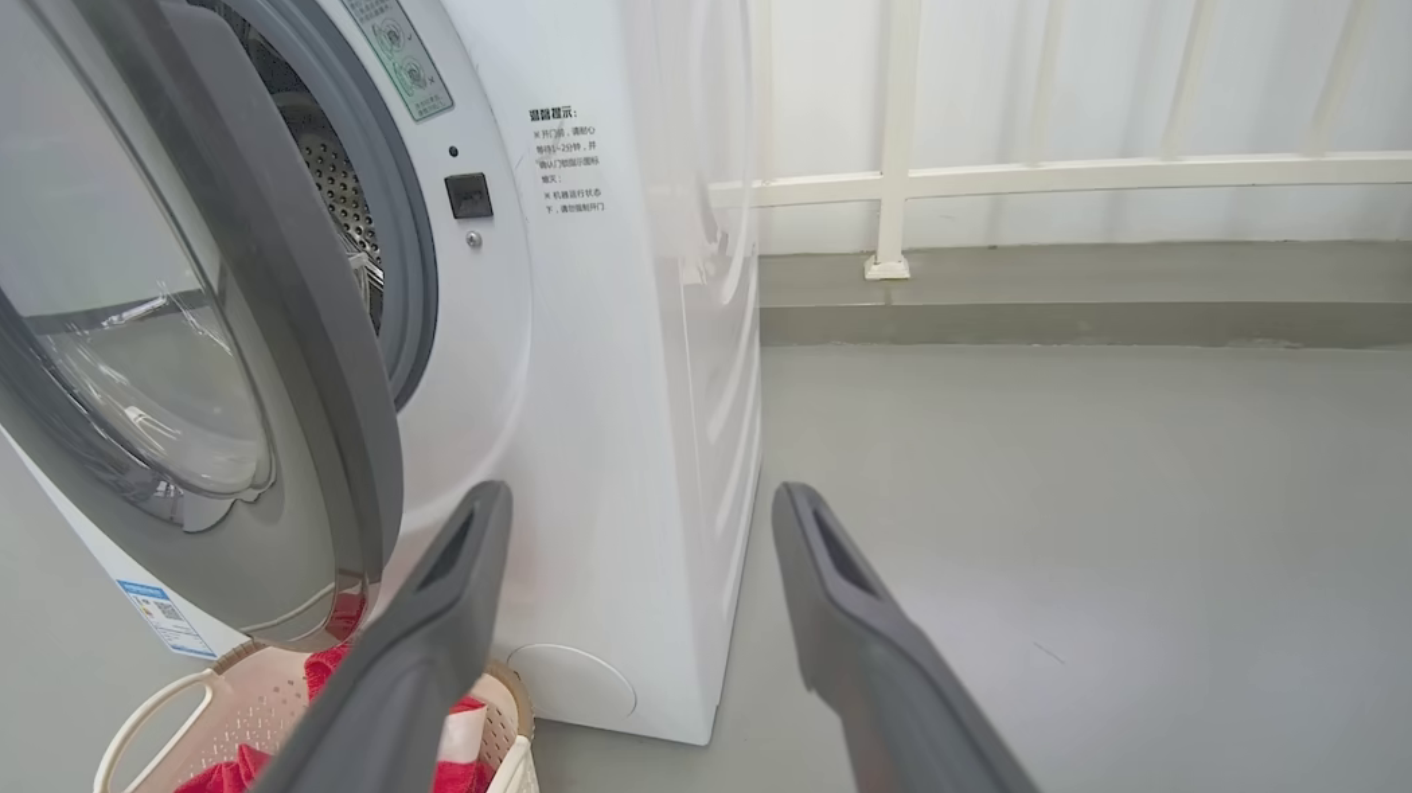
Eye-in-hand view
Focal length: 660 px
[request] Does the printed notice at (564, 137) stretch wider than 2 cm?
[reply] yep
